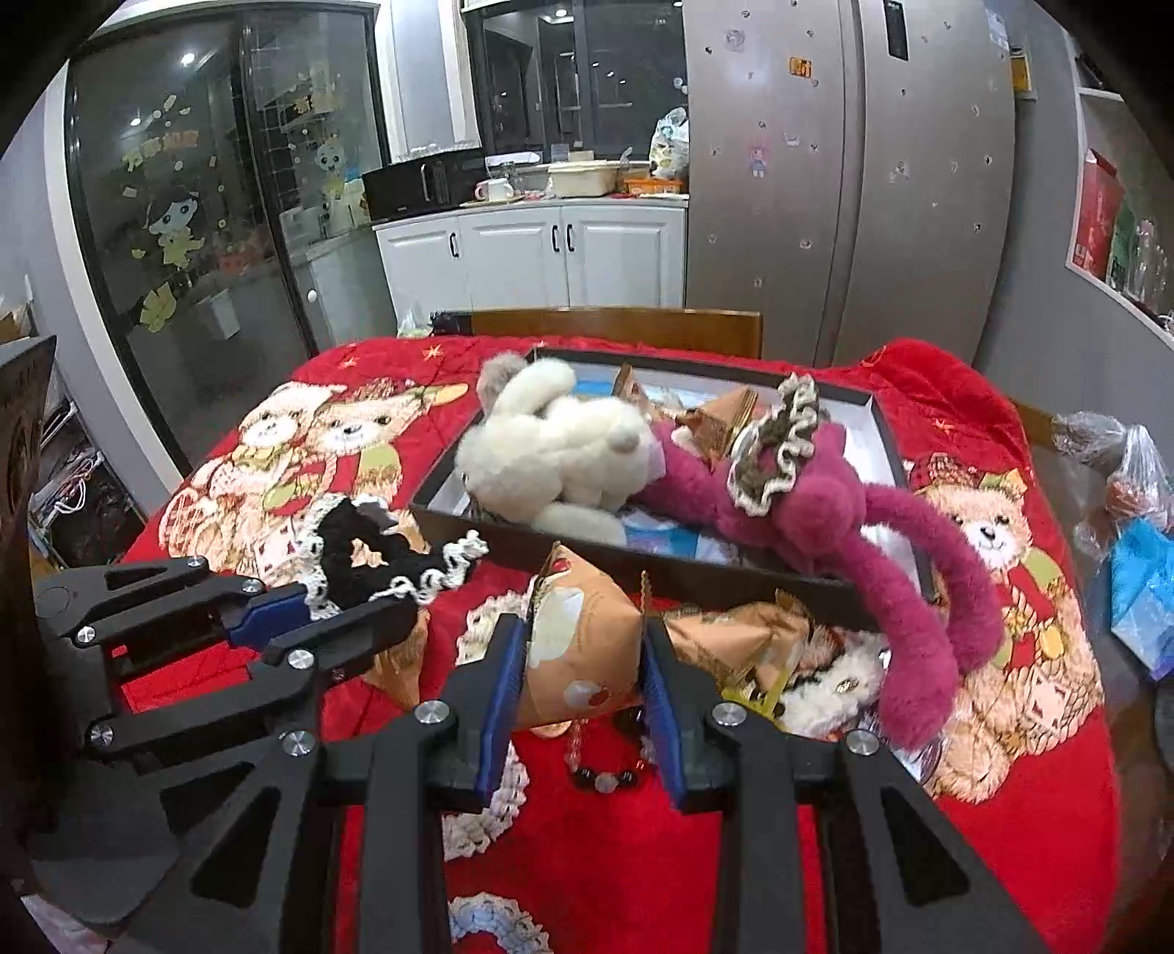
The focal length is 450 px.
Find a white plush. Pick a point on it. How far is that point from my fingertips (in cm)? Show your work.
Where the fingertips would meet: at (582, 631), depth ≈ 12.9 cm
White plush: at (552, 461), depth ≈ 22.4 cm
Ahead = object depth - fingertip depth = 22.4 - 12.9 = 9.5 cm
Right of the fingertips ≈ -1.4 cm
Down from the fingertips ≈ -5.9 cm
Total distance = √(ahead² + right² + down²) = √(9.5² + (-1.4)² + (-5.9)²) = 11.3 cm
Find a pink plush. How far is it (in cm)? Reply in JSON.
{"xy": [813, 525], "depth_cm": 17.1}
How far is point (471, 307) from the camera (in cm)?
174.1
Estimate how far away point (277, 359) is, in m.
1.451
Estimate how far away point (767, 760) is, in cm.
6.1
